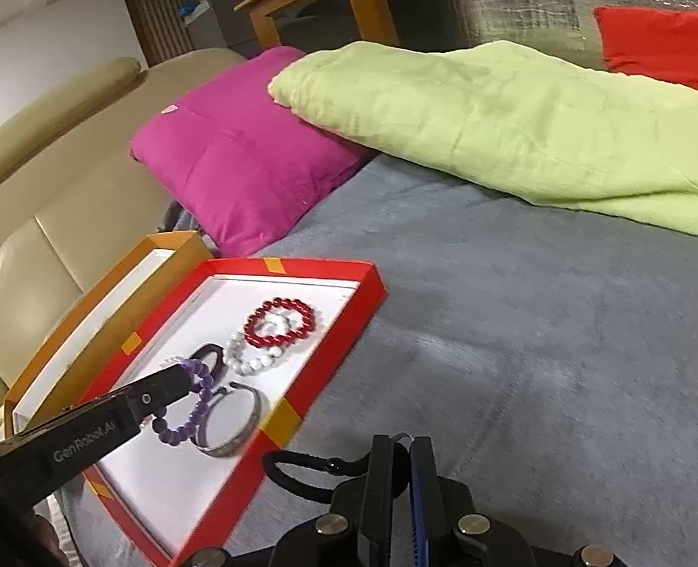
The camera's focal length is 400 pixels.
Give me the depth of point (232, 106). Give it in m.
About 0.562m from the camera.
Compare point (295, 14) with point (106, 299): which one is closer to the camera?
Point (106, 299) is the nearer one.
How far is point (173, 53) beyond point (615, 99) as seen from the camera? Give it in m.
The gap is 3.310m.
Report the point-to-point distance between point (106, 299) and point (295, 14). Give it in m.
Straight line: 0.841m.
How far from the camera would you say point (649, 203) is? Give it in m.
0.298m, roughly.
How far does the camera sit from point (574, 171)? Give it in m.
Point (574, 171) sits about 0.333m away.
